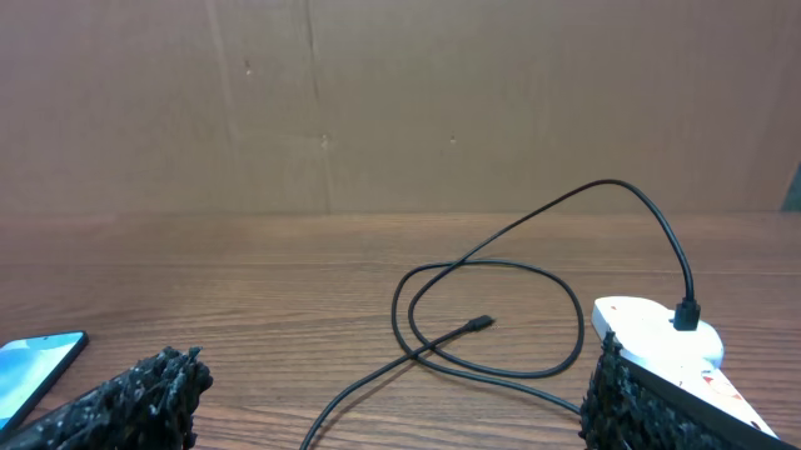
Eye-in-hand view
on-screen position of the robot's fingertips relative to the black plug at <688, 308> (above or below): Below.
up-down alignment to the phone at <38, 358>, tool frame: 193 mm down.
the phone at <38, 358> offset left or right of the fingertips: 329 mm left.
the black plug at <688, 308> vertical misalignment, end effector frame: 99 mm down.
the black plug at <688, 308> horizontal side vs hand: Right.
